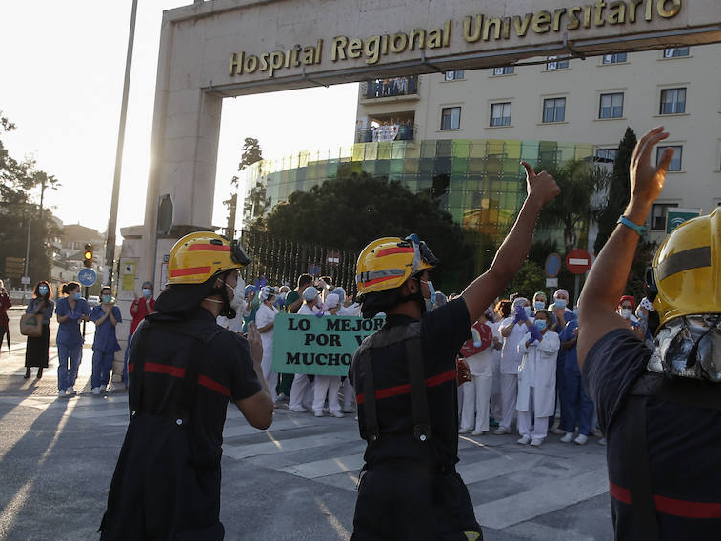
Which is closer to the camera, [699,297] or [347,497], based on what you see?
[699,297]

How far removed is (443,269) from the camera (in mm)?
46566

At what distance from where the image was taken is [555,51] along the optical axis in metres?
11.8

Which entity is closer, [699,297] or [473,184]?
[699,297]

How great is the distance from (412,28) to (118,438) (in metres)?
7.16

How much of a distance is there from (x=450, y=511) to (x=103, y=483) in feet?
17.9

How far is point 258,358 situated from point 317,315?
9474 mm

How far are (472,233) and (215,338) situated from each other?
152 feet

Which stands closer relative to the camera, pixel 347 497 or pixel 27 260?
pixel 347 497

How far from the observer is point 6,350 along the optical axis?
891 inches

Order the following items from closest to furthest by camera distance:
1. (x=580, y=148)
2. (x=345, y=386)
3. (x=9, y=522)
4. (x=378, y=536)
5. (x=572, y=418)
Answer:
(x=378, y=536) < (x=9, y=522) < (x=572, y=418) < (x=345, y=386) < (x=580, y=148)

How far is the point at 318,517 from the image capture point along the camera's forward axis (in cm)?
694

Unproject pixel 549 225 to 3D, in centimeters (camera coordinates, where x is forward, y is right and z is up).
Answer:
(4576, 1002, 240)

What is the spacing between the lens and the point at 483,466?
9.53 m

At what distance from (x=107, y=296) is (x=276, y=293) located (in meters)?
3.06

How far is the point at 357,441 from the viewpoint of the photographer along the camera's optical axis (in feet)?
34.9

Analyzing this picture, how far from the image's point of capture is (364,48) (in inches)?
536

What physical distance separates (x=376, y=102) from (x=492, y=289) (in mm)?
59320

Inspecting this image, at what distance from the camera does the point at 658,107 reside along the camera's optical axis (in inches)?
1920

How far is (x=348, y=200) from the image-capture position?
151 feet

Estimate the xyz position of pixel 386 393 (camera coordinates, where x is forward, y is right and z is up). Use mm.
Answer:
(3382, 102, -483)

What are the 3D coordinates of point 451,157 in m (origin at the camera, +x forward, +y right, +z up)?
(50.15, 5.29, 6.43)

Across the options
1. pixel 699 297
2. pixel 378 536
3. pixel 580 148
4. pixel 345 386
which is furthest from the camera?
pixel 580 148
